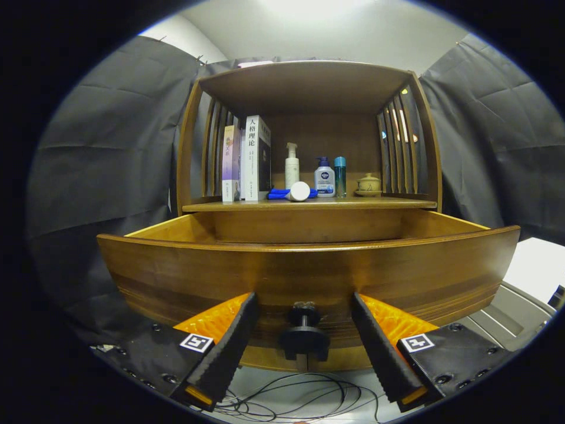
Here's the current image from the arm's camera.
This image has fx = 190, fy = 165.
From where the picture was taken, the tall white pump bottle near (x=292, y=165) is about 58.3 cm away.
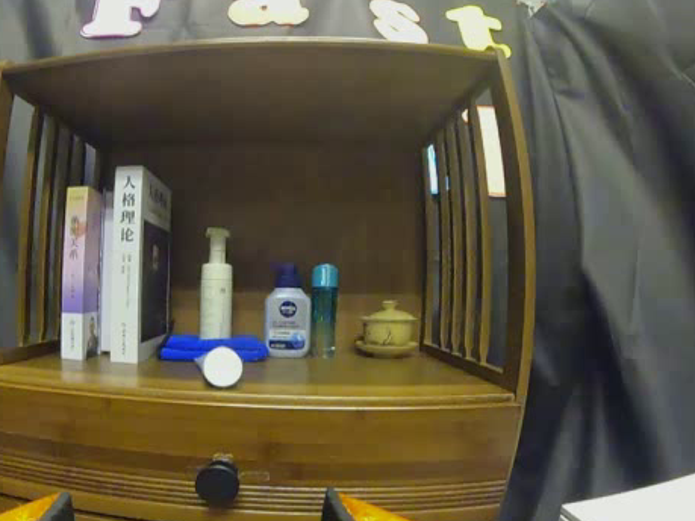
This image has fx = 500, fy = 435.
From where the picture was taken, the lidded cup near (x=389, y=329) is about 68.8 cm away.
